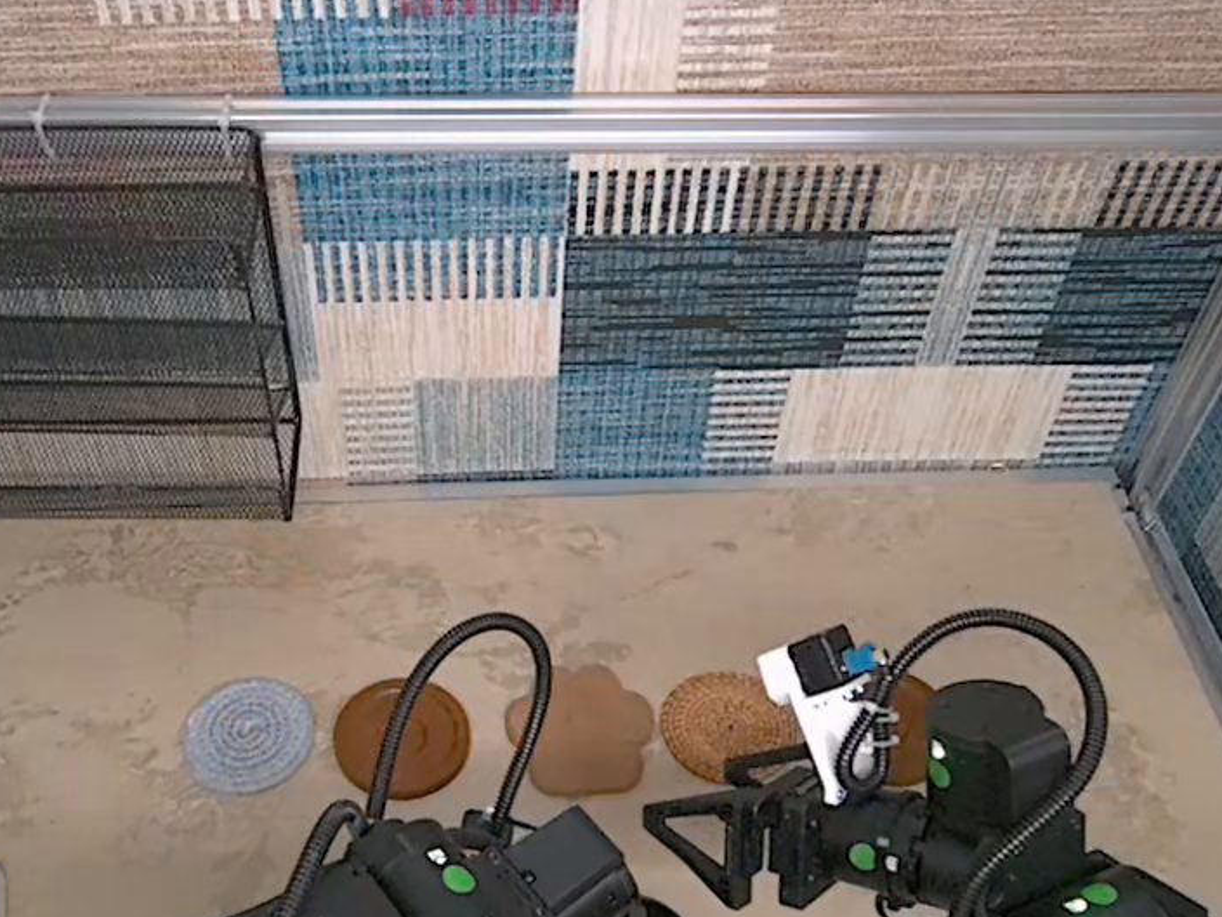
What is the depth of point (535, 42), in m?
0.94
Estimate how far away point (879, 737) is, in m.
0.72
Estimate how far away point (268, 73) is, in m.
0.94
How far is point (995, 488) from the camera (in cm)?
124.9
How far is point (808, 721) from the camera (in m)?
0.73
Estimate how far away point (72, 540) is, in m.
1.19
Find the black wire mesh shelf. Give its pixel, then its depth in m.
(26, 323), 1.121 m
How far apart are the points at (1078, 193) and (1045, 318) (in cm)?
12.4
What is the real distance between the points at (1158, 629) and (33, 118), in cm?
98.5
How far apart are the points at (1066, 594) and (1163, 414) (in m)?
0.20
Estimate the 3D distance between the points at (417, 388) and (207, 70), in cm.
33.5
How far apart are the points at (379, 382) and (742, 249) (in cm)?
33.4
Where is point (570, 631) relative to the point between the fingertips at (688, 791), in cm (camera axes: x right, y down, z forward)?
-4.8, -9.5, 31.7
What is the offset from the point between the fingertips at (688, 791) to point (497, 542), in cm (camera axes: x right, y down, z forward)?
-10.9, -17.4, 37.8
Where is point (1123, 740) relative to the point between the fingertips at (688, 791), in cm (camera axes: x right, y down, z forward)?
38.7, -0.8, 24.0
